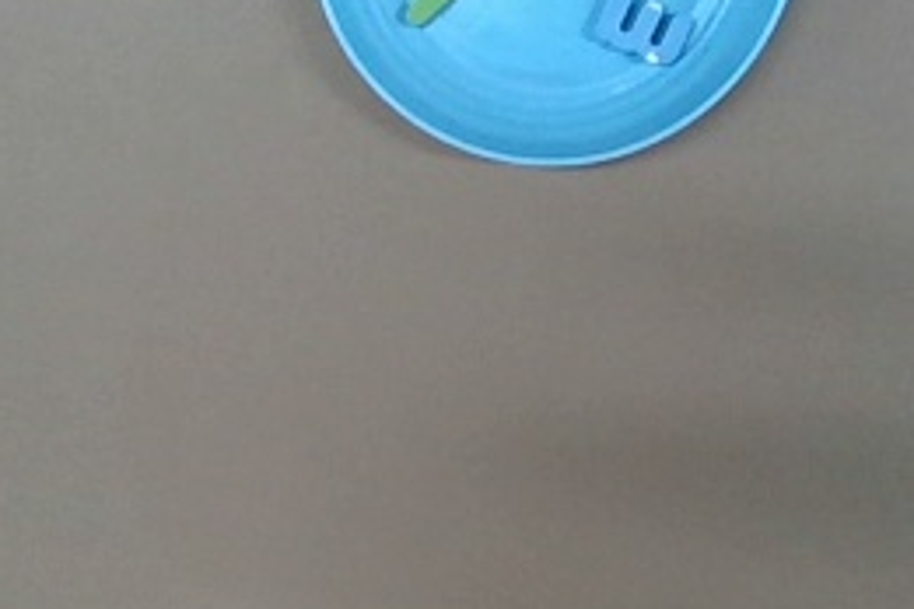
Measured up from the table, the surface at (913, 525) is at 0.00 m.
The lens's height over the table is 0.59 m.
